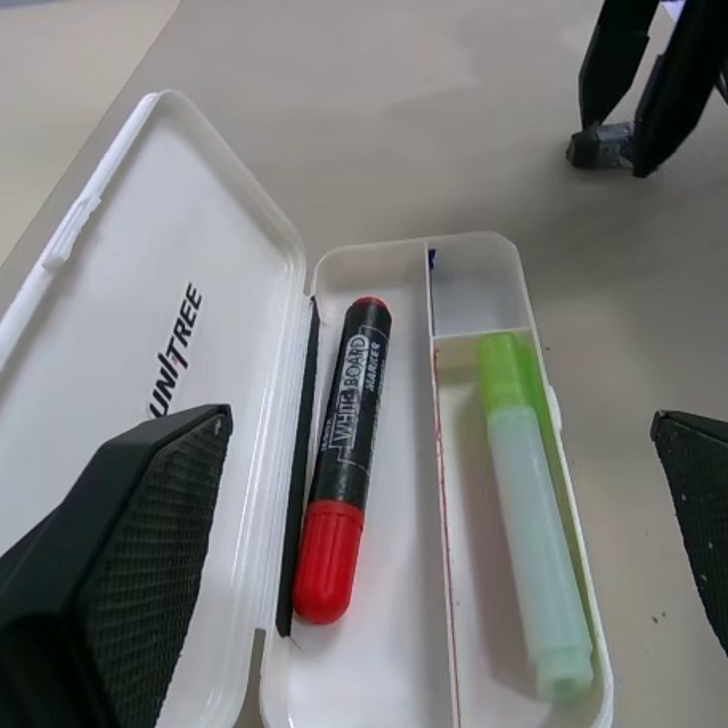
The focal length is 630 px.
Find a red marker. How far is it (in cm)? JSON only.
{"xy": [333, 521], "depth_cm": 18.5}
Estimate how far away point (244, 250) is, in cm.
23.9
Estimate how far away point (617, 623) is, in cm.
17.0
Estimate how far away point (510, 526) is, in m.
0.172
